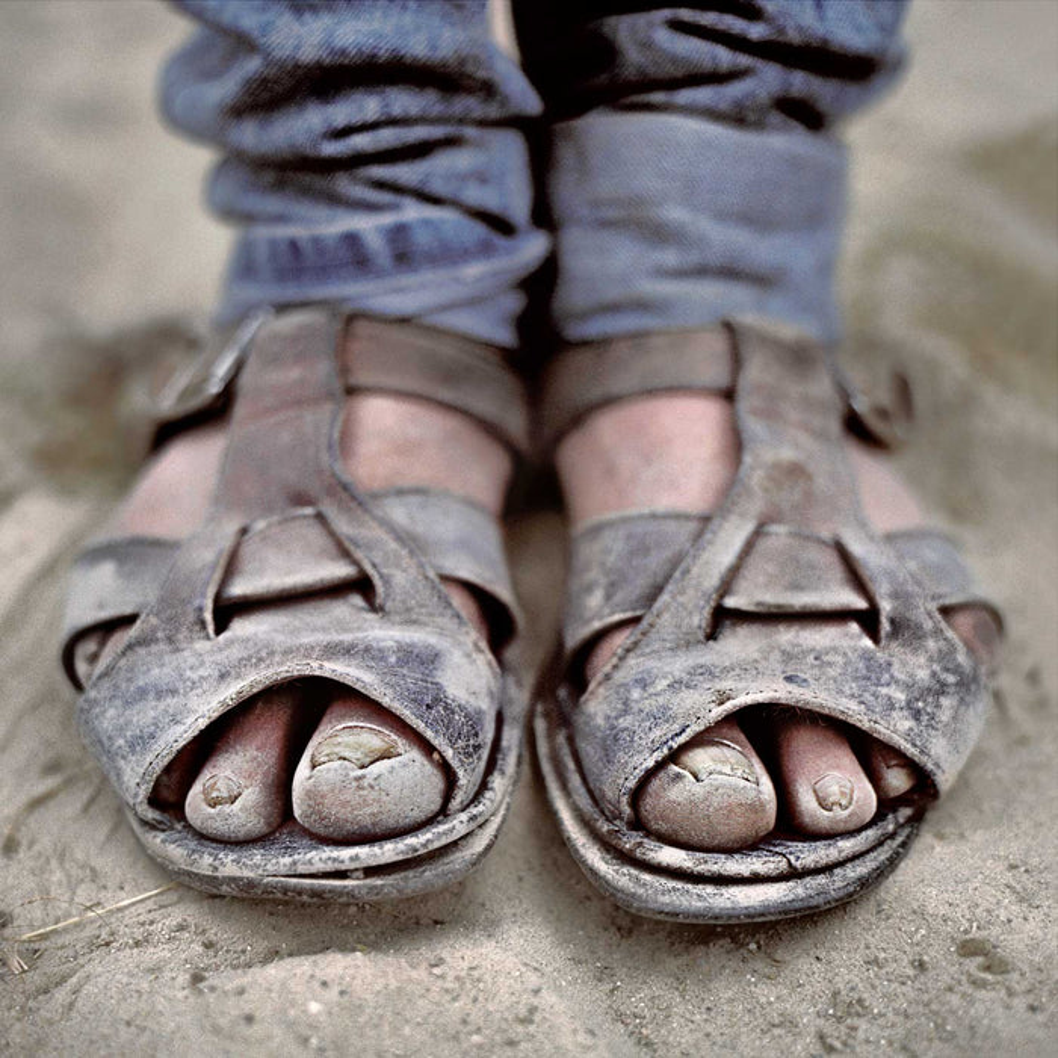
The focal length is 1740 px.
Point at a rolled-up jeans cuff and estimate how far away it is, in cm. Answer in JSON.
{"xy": [390, 275], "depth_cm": 48.4}
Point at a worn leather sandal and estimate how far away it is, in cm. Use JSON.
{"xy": [747, 627], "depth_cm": 43.0}
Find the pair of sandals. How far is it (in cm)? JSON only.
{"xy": [472, 694], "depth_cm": 42.3}
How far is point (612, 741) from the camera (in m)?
0.418
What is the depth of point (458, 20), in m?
0.457
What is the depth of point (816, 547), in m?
0.444
